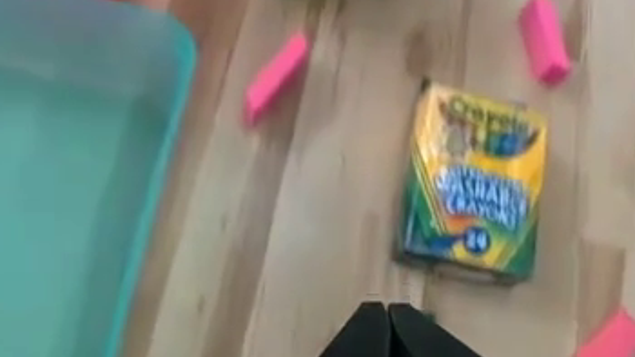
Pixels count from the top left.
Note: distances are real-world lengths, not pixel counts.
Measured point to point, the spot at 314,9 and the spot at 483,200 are 6.1 inches apart.
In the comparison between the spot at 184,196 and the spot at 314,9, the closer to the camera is the spot at 184,196.
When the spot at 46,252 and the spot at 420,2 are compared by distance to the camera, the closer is the spot at 46,252.
